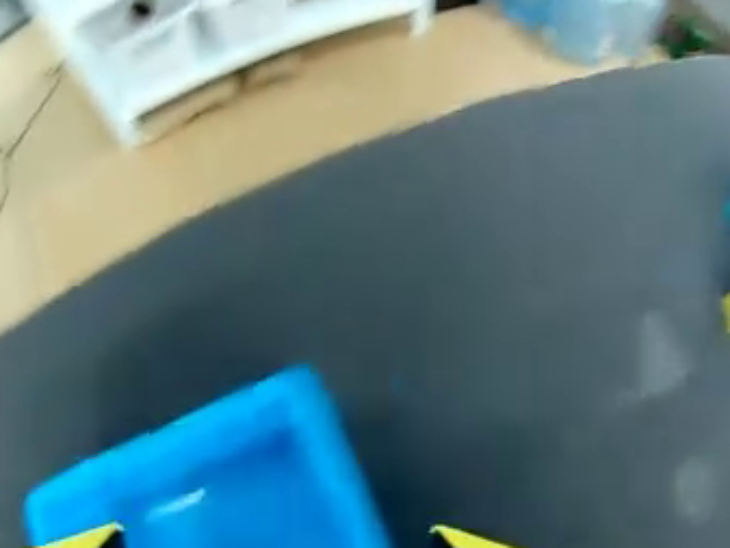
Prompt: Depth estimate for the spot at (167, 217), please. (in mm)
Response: 1227 mm.

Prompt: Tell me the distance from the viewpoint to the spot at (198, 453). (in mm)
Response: 221 mm.

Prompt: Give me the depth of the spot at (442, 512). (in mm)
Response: 243 mm.

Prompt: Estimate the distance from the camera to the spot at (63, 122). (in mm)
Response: 1441 mm.

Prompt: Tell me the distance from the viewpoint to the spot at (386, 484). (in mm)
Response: 250 mm.

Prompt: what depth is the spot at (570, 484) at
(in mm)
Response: 250 mm.

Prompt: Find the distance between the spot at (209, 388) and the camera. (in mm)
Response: 274 mm.

